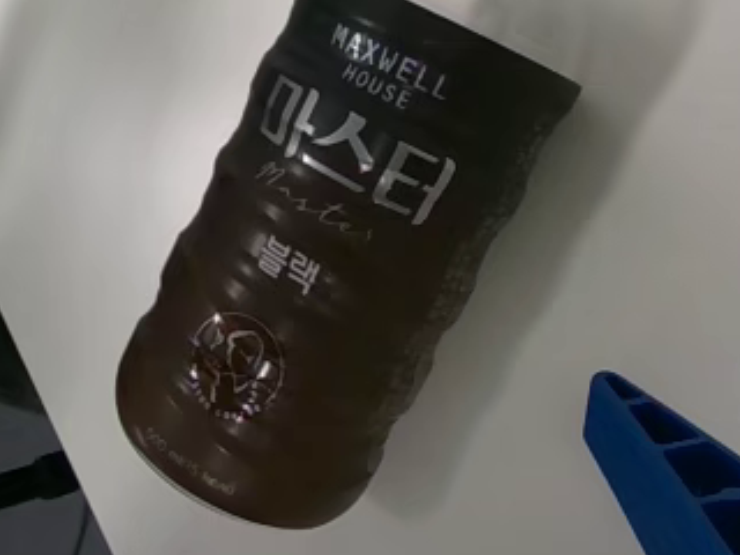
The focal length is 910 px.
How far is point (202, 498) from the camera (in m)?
0.203
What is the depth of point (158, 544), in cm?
31.3
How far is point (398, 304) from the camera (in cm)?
19.6
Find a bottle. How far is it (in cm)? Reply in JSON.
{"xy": [419, 70], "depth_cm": 18.4}
